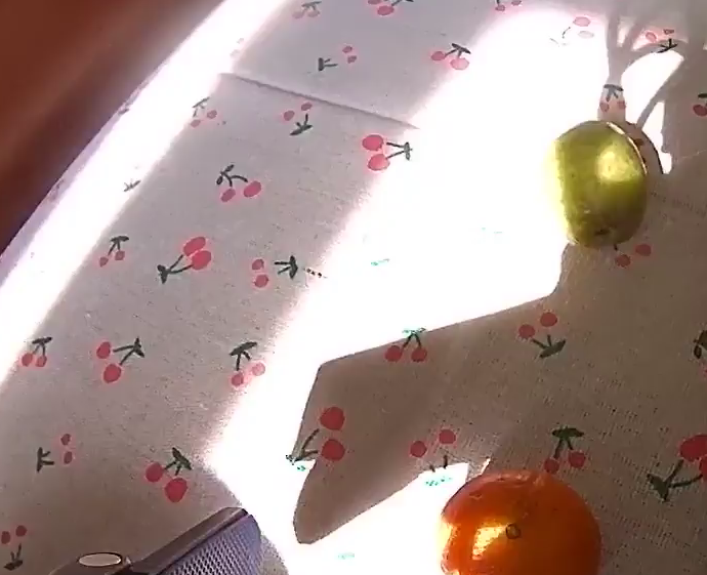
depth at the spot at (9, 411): 221 millimeters
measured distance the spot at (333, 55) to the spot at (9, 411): 161 millimeters
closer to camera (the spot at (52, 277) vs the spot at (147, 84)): the spot at (52, 277)
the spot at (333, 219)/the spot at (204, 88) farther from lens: the spot at (204, 88)
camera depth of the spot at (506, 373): 182 millimeters
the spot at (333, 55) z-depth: 265 millimeters
